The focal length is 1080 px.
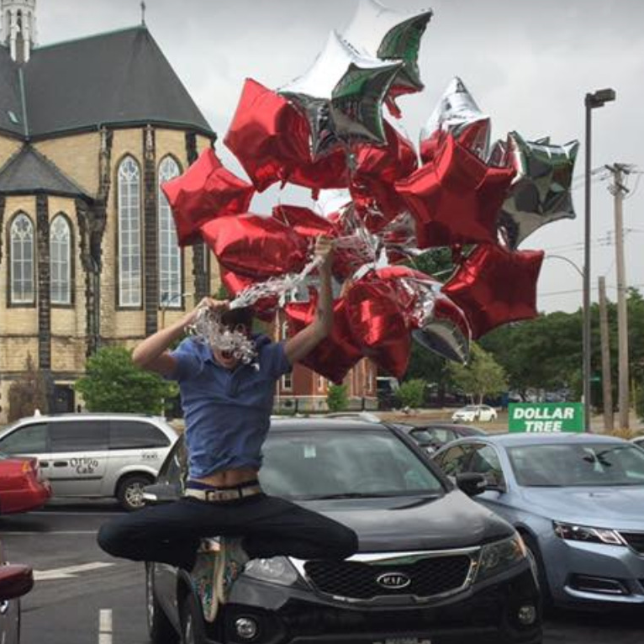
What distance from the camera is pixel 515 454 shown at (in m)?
9.09

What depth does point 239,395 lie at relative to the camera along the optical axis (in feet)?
15.1

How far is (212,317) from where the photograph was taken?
4.57m

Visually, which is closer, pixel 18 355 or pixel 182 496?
pixel 182 496

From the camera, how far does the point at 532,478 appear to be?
8.74 m

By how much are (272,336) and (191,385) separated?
0.59 m

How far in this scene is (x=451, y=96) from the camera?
465 centimetres

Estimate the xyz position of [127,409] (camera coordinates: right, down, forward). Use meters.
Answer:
(-9.46, 4.23, 52.72)

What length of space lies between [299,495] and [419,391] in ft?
235

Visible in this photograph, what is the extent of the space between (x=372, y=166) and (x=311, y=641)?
2.29m

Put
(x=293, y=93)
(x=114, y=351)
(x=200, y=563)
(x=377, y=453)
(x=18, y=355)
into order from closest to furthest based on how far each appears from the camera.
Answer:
(x=293, y=93), (x=200, y=563), (x=377, y=453), (x=114, y=351), (x=18, y=355)

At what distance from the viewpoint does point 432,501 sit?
6.18 meters

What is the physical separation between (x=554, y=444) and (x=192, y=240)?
17.7ft

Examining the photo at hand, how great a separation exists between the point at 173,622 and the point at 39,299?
63.7m

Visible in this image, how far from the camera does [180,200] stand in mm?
4644

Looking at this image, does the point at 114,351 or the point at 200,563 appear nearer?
the point at 200,563

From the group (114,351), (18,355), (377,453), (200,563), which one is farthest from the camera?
(18,355)

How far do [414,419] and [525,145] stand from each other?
61.0m

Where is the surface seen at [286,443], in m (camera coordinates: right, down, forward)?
(-0.22, 0.76, 6.79)

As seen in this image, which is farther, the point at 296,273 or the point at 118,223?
the point at 118,223

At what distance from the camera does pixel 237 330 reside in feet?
15.1

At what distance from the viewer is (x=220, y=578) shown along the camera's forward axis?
4.81 meters

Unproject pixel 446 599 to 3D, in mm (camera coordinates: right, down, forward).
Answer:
(609, 1355, 5300)
